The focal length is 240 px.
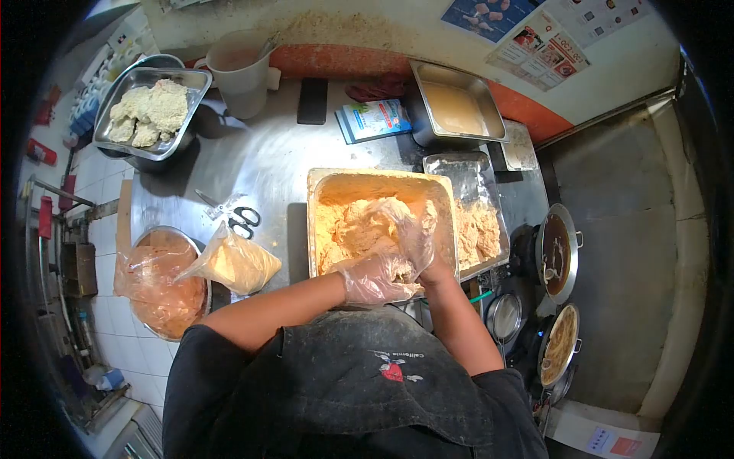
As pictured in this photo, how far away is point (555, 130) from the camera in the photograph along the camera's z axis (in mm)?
1018

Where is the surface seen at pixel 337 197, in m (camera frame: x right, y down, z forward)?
(-0.087, -0.079, 0.544)

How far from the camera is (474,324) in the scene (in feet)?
1.156

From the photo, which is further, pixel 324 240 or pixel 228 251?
pixel 324 240

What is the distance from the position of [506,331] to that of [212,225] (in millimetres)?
1219

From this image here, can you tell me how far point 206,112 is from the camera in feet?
1.552

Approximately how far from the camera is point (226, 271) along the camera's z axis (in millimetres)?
386

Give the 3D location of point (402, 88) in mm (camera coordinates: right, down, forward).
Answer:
(92, -456, 647)

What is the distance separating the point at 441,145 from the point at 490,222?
0.291 meters

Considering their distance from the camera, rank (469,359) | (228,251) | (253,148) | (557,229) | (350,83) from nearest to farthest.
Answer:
(469,359) < (228,251) < (253,148) < (350,83) < (557,229)

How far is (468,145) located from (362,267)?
2.044 feet

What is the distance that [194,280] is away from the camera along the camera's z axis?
376 millimetres

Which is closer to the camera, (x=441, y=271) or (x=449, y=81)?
(x=441, y=271)

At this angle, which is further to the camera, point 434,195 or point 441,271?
point 434,195

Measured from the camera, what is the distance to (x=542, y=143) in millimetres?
1140

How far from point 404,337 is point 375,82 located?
69.0cm

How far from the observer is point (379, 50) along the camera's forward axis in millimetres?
513

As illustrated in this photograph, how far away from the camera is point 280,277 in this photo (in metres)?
0.512

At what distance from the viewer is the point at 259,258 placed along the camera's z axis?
0.428 metres

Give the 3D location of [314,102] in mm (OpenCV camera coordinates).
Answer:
(-168, -360, 572)

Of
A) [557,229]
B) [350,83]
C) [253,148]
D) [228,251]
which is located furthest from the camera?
[557,229]

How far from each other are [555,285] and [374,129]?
1.074 metres

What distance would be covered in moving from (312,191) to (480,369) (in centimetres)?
44.3
